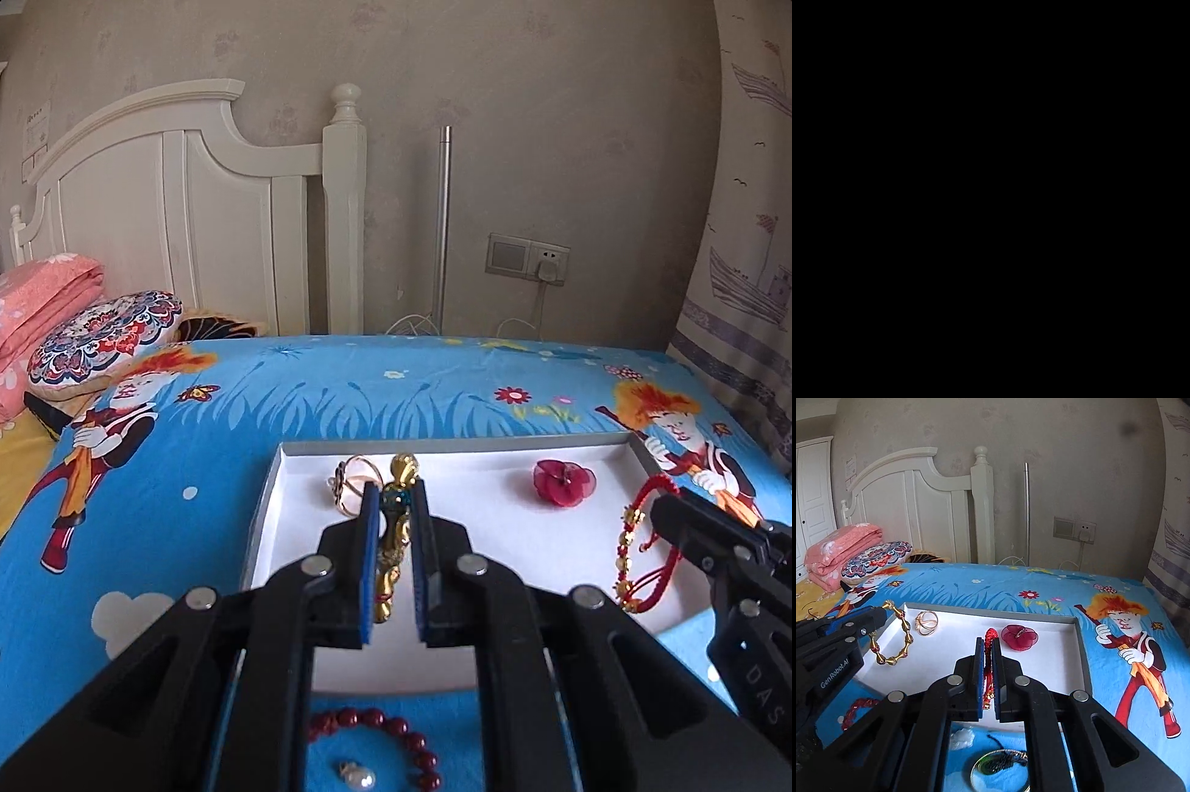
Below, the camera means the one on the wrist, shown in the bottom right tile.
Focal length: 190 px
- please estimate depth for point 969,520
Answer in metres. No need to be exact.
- Around 0.81 metres.
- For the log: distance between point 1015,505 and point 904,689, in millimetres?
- About 749 millimetres.
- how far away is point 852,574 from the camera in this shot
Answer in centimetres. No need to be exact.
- 61 centimetres or so.
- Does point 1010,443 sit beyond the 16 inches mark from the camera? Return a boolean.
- True
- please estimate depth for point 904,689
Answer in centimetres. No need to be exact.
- Depth: 19 centimetres.
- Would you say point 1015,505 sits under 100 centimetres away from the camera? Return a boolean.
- True
